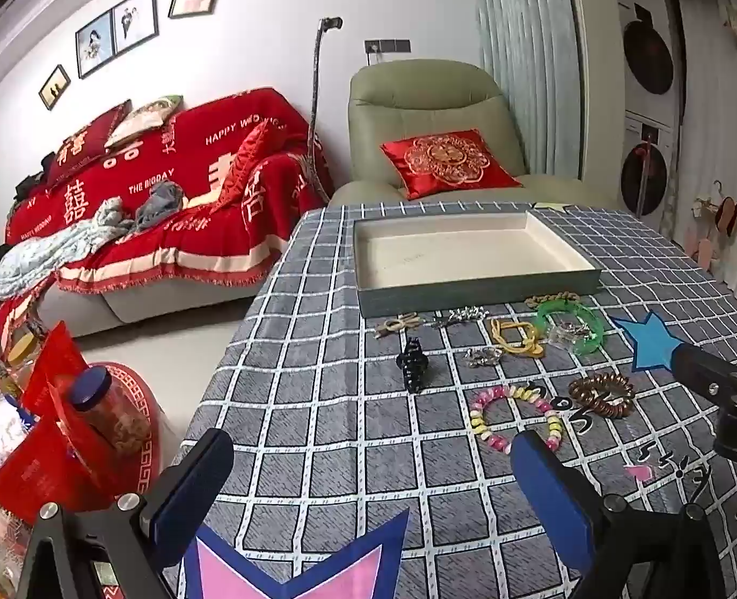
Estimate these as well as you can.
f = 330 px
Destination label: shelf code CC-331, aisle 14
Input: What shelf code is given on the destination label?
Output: CC-331
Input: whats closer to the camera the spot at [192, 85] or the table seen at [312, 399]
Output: table seen at [312, 399]
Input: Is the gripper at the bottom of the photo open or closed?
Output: It is open.
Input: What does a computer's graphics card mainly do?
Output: It processes and renders the images shown on the screen.
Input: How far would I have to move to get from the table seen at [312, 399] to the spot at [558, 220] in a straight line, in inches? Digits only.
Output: 22.2
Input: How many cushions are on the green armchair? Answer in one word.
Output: One
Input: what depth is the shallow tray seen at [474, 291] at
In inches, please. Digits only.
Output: 13.1
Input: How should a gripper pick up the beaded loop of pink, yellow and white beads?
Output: Pinch it gently by one section of beads and lift slowly so the strand isn't strained.
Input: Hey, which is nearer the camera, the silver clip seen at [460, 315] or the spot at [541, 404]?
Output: spot at [541, 404]
